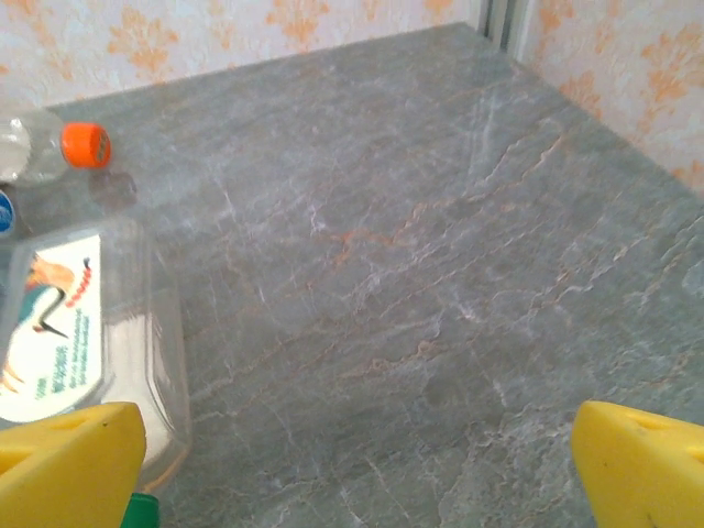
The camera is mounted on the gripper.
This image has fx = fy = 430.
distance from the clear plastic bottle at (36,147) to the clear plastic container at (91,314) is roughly 20.1 centimetres
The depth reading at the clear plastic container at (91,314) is 15.5 centimetres.
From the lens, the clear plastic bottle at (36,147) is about 28.6 centimetres away.
